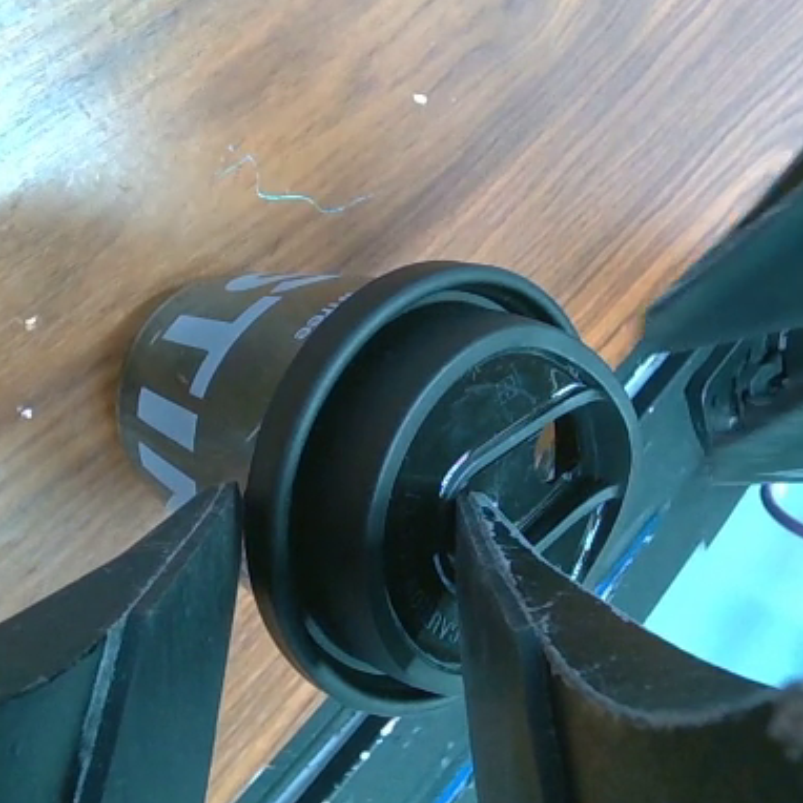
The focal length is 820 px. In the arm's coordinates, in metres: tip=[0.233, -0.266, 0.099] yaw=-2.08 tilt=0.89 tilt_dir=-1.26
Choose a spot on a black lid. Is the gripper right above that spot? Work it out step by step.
Black lid: at (419, 469)
Going straight down, the gripper lands at: (344, 505)
Gap right in the picture ≈ 0.005 m
Gap up in the picture ≈ 0.009 m
Picture right, in the arm's axes = (cos(yaw), sin(yaw)) = (cos(-2.08), sin(-2.08)) = (-0.487, -0.873)
Picture up, in the arm's axes = (-sin(yaw), cos(yaw)) = (0.873, -0.487)
Move = gap right × picture right + gap up × picture up = 0.005 × (-0.487, -0.873) + 0.009 × (0.873, -0.487) = (0.005, -0.009) m
Goal = tip + move = (0.233, -0.266) + (0.005, -0.009) = (0.238, -0.275) m
Length of the move = √(0.005² + (-0.009)²) = 0.010 m
Lined up (within 0.02 m)? 0.010 < 0.02, so yes
